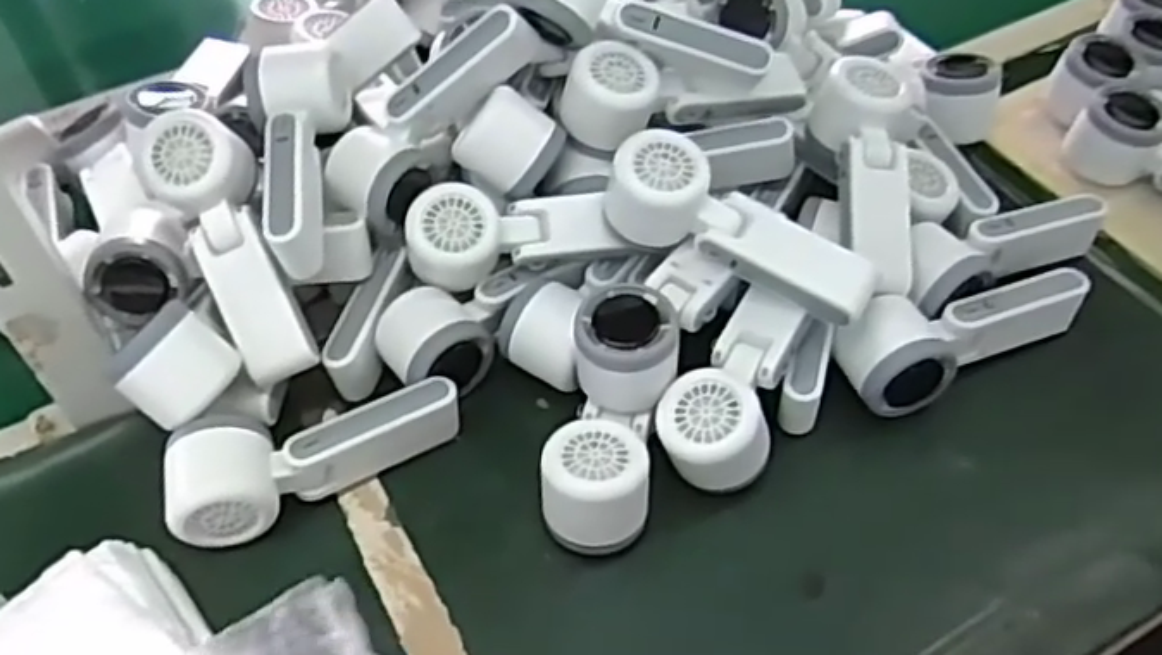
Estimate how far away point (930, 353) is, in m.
0.592
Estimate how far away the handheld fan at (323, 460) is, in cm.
57.8
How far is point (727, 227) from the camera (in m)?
0.565
